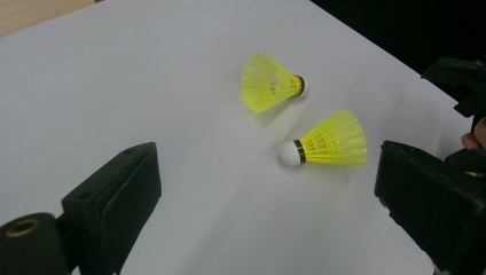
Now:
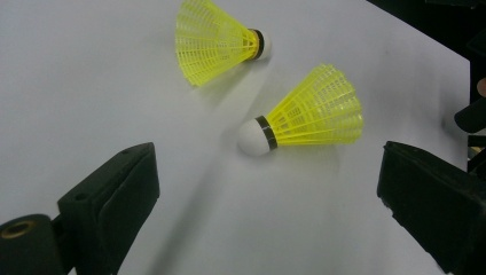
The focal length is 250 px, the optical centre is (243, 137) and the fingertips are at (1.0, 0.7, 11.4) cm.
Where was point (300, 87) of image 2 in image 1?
[326, 124]
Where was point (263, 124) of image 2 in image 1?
[297, 145]
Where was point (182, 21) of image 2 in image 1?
[250, 66]
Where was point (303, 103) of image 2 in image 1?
[327, 135]
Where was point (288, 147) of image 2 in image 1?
[313, 163]
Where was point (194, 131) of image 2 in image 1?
[248, 143]
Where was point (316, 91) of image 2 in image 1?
[337, 128]
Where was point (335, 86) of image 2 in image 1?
[350, 127]
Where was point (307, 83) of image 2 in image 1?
[332, 121]
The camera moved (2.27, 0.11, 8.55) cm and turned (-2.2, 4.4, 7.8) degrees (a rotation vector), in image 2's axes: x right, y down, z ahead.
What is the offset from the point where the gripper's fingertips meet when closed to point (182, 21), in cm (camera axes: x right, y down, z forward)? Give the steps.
Same point in image 1: (250, 66)
Lens distortion: small
Corrected for the turn = (250, 66) rotated by (2.2, -4.4, -7.8) degrees = (220, 56)
Disparity in x = 220 − 182 = 38 px
Pixels from centre = 220 − 243 = -23 px
Depth = (focal length × move right − pixels from centre × move ahead) / disparity = (250 × 2.27 − (-23) × 8.55) / 38 = (567.5 − (-196.65)) / 38 = 764.15 / 38 = 20.1 cm
Right of the camera ≈ -4.9 cm
Down from the camera ≈ -9.5 cm
From the fingertips = (right, down, depth) − fingertips = (-4.9, -9.5, 20.1) − (1.0, 0.7, 11.4) = (-5.9, -10.2, 8.7) cm
Between the fingers? no
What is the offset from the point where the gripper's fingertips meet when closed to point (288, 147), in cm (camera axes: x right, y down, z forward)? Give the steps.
Same point in image 1: (313, 163)
Lens distortion: small
Corrected for the turn = (313, 163) rotated by (2.2, -4.4, -7.8) degrees = (295, 145)
Disparity in x = 295 − 288 = 7 px, too small to triangulate
Estimated depth ≈ 20.0 cm
Right of the camera = (x − centre x) × depth / focal length = (288 − 243) × 20.0 / 250 = 3.6 cm
Down from the camera = (y − centre y) × depth / focal length = (147 − 137) × 20.0 / 250 = 0.8 cm
From the fingertips = (right, down, depth) − fingertips = (3.6, 0.8, 20.0) − (1.0, 0.7, 11.4) = (2.6, 0.1, 8.6) cm
Between the fingers? no
